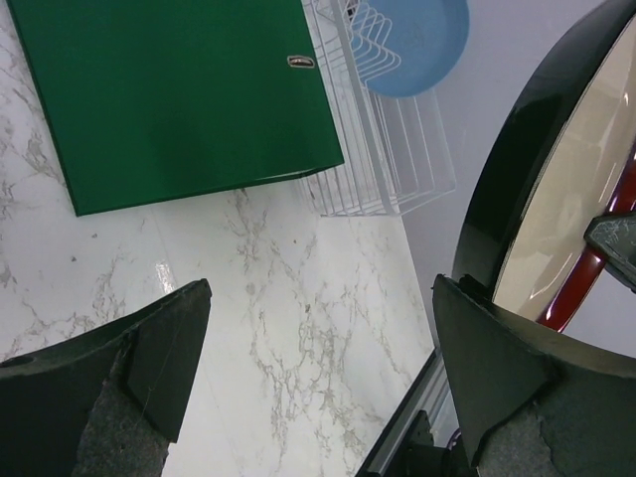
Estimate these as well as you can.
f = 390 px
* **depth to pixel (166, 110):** 0.324 meters
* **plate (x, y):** (556, 229)
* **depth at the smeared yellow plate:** Not visible
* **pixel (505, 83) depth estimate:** 0.681 meters
